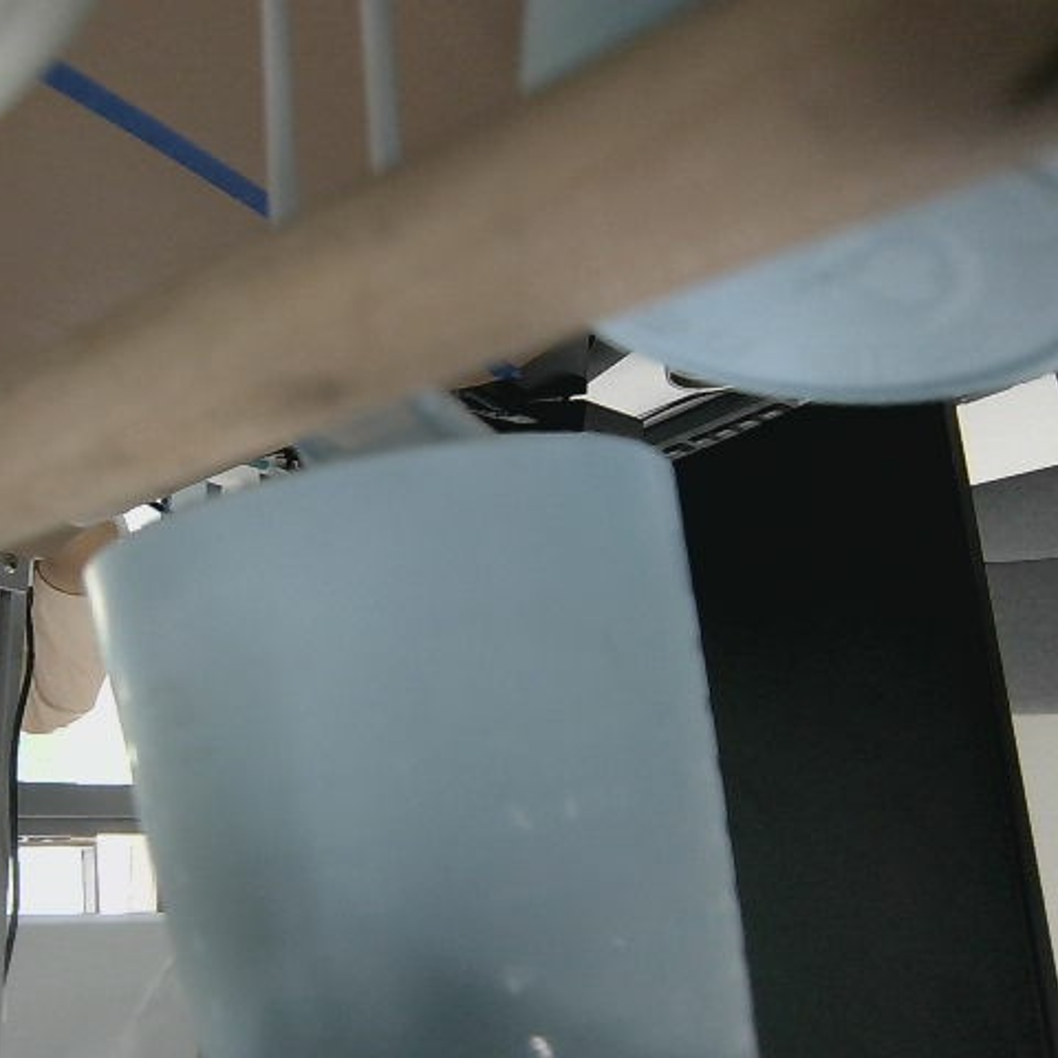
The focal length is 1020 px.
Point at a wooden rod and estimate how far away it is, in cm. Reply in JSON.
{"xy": [757, 126], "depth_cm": 5.2}
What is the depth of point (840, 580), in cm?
39.5
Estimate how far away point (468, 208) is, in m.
0.05
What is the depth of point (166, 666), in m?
0.11
